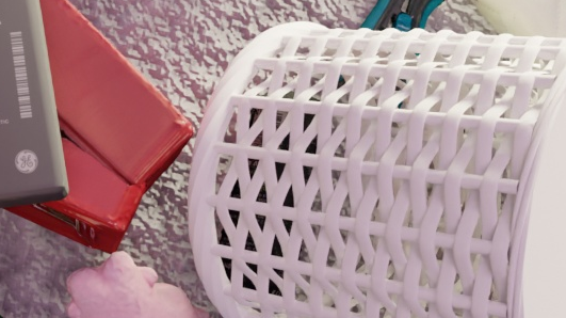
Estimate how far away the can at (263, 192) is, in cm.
63.2
